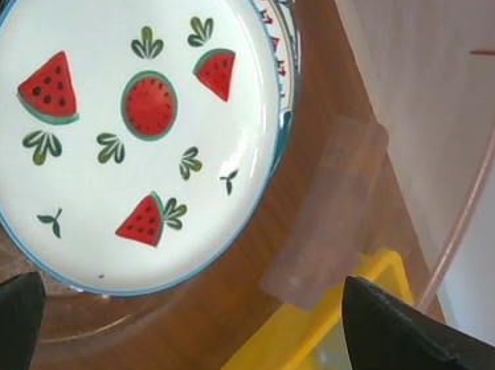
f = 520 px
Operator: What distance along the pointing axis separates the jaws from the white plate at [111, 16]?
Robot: 17.8 centimetres
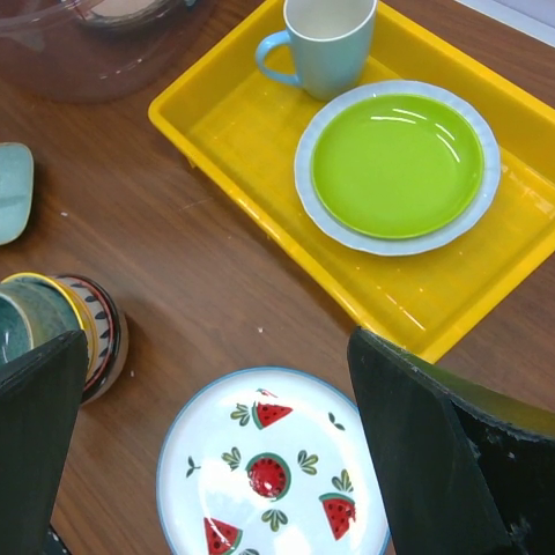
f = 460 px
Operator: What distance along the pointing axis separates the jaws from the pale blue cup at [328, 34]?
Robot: 38.4 centimetres
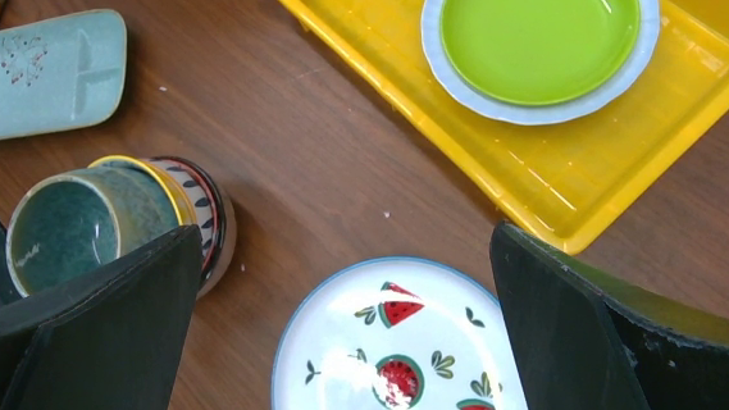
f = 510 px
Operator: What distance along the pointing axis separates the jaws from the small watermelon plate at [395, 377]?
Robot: 4.9 centimetres
